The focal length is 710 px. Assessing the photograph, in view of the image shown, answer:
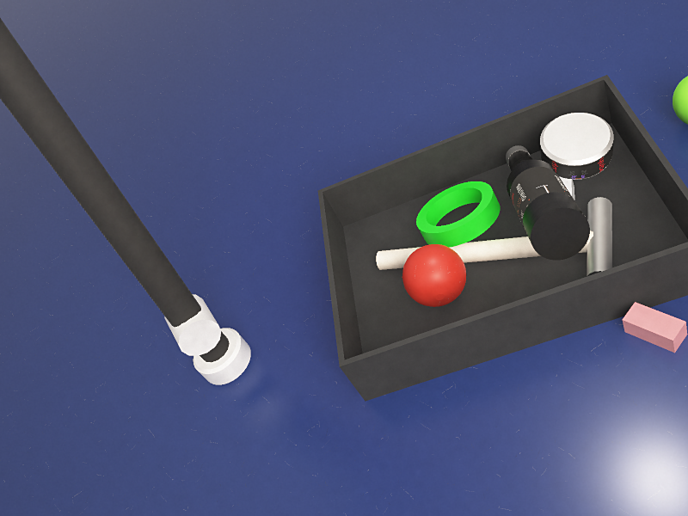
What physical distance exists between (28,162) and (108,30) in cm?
52.2

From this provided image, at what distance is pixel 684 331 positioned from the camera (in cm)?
70.6

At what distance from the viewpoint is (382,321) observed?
878 mm

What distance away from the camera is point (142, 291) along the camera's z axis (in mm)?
1115

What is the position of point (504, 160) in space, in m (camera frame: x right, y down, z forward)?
(0.217, -0.132, 0.966)

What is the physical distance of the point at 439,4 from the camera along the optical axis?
4.318 feet

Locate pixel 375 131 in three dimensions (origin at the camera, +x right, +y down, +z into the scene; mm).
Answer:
(50, -203, 1143)

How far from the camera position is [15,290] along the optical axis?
1263 millimetres

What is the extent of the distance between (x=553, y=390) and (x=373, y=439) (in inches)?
7.81

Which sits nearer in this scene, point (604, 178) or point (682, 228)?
point (682, 228)

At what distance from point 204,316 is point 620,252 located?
48.8 centimetres

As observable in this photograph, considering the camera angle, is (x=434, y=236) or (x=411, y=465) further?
(x=434, y=236)

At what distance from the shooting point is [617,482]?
0.65 m

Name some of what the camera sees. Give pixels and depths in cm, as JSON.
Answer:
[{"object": "block", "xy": [654, 327], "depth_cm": 70.8}, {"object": "bottle", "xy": [545, 206], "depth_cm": 73.0}, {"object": "can", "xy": [577, 145], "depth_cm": 85.3}]

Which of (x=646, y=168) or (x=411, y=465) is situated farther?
(x=646, y=168)

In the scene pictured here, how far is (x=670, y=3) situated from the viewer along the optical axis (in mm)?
1057

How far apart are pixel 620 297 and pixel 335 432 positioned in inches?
13.38

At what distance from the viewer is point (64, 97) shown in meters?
1.74
